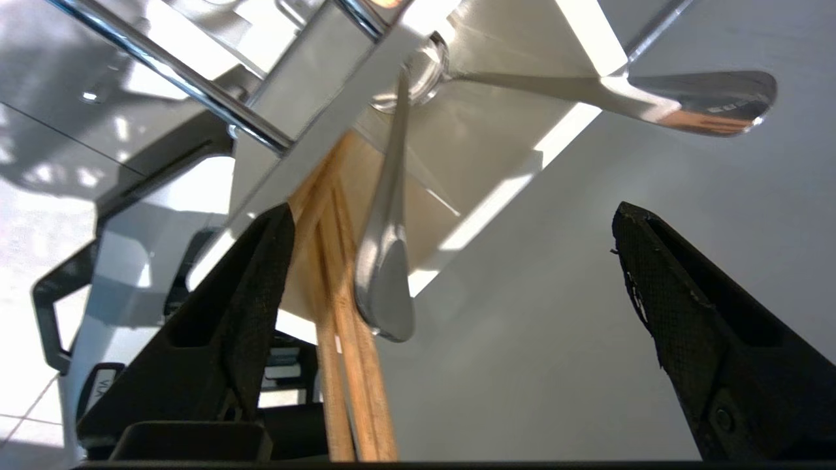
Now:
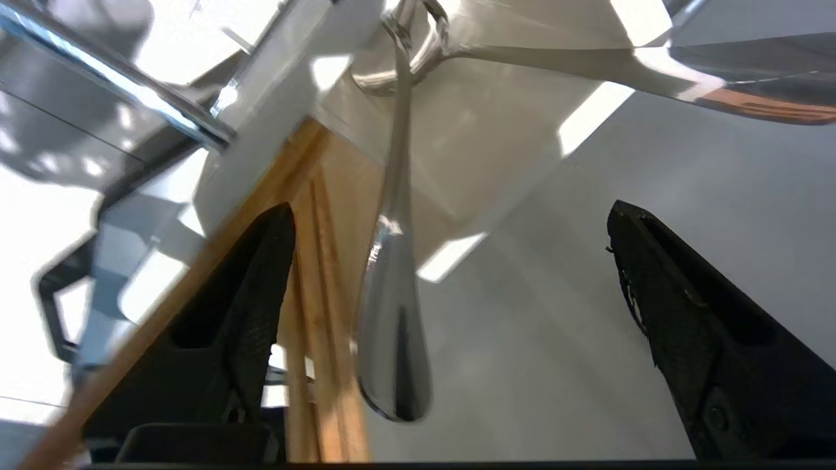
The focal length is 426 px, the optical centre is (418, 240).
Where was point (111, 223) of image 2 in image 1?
[112, 231]
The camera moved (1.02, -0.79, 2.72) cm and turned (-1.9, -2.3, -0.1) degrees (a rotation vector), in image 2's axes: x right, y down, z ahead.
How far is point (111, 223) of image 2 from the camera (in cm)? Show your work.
Match in image 1: (112, 231)
Lens distortion: small
With the camera's turn undone = (112, 231) rotated by (1.9, 2.3, 0.1) degrees = (137, 217)
Disparity in x = 137 - 111 = 26 px
Pixels from centre = 137 - 418 = -281 px
Depth = (focal length × move right - pixels from centre × move ahead) / disparity = (426 × 1.02 - (-281) × 2.72) / 26 = (434.52 - (-764.32)) / 26 = 1198.84 / 26 = 46.1 cm
